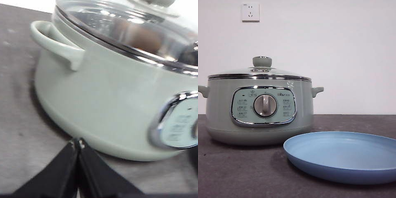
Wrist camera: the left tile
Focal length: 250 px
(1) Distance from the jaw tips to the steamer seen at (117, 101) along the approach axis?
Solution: Around 0.115 metres to go.
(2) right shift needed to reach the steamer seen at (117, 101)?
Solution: yes
